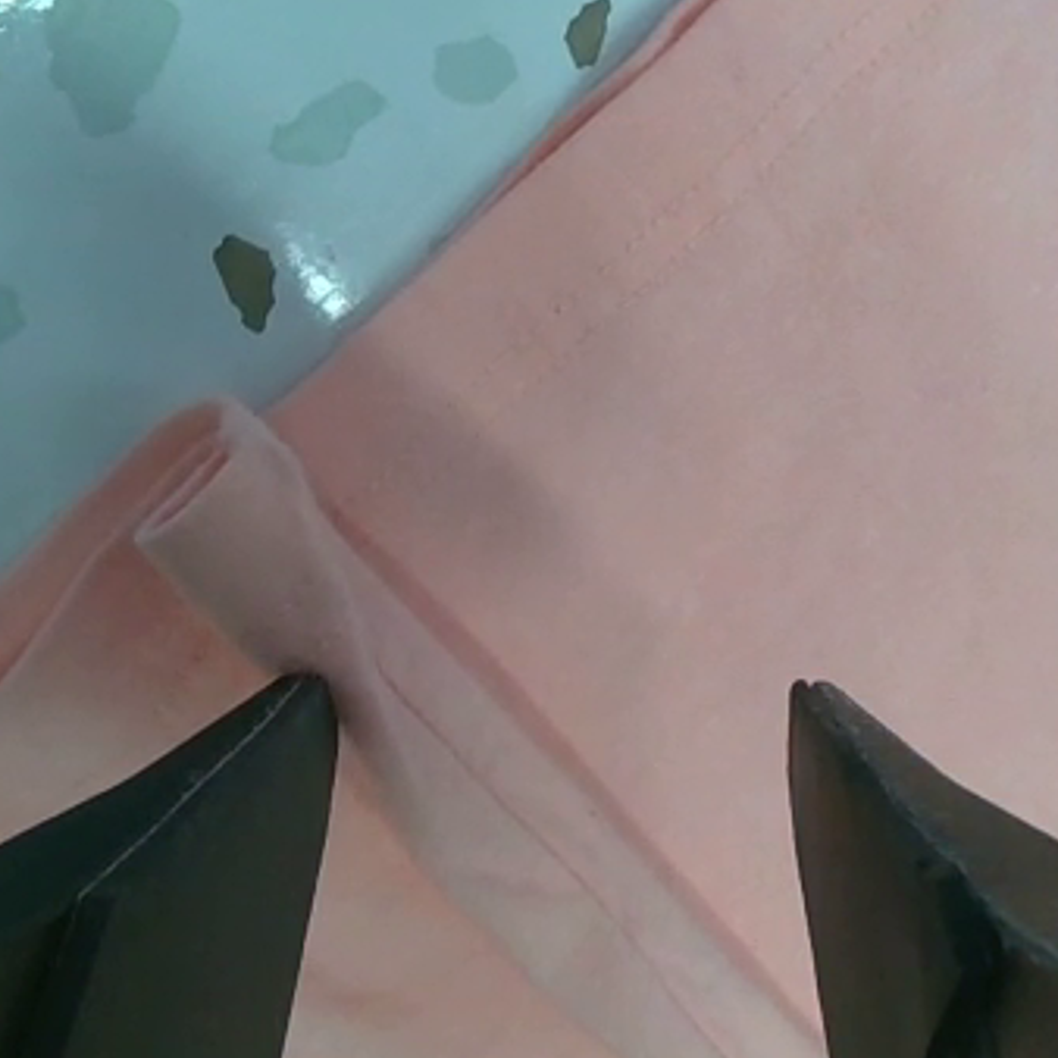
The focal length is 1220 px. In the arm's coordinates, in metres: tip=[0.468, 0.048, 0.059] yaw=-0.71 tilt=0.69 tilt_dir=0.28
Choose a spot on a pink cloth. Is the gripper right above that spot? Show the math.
Pink cloth: pixel (950, 349)
Going straight down, the gripper lands at: (444, 584)
Gap right in the picture ≈ 0.094 m
Gap up in the picture ≈ 0.032 m
Picture right, in the arm's axes = (cos(yaw), sin(yaw)) = (cos(-0.71), sin(-0.71)) = (0.758, -0.652)
Picture up, in the arm's axes = (-sin(yaw), cos(yaw)) = (0.652, 0.758)
Move = gap right * picture right + gap up * picture up = 0.094 * (0.758, -0.652) + 0.032 * (0.652, 0.758) = (0.092, -0.037) m
Goal = tip + move = (0.468, 0.048) + (0.092, -0.037) = (0.560, 0.011) m
Length of the move = sqrt(0.092^2 + (-0.037)^2) = 0.099 m
Lined up (within 0.02 m)? 0.099 >= 0.02, so no
